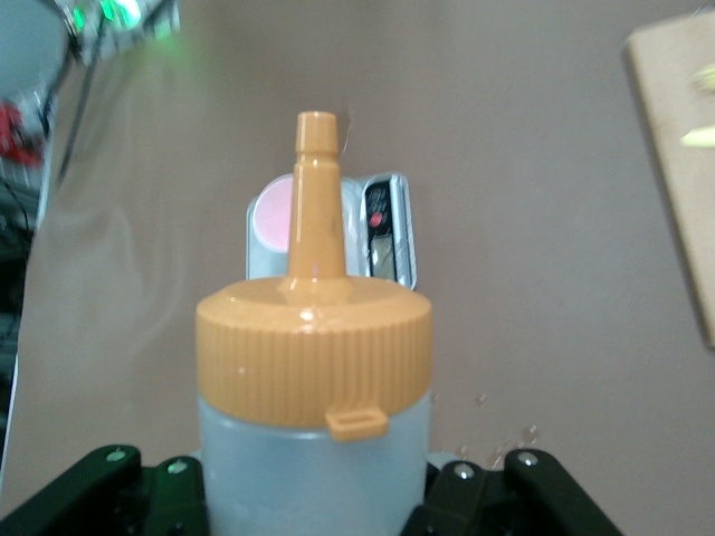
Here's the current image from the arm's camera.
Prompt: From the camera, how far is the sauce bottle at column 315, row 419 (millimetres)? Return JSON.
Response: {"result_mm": 78}

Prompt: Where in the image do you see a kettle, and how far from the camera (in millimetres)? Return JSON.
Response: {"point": null, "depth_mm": null}

